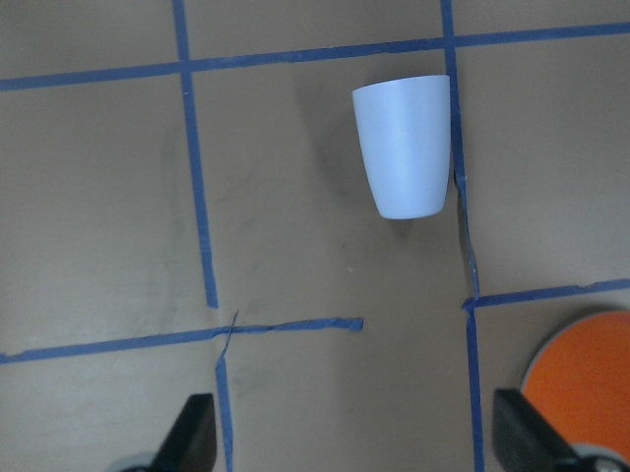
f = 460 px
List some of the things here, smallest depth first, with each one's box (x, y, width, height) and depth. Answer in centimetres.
- white cup: [352, 75, 98, 144], 34.5 cm
- orange plate: [523, 312, 107, 147], 42.9 cm

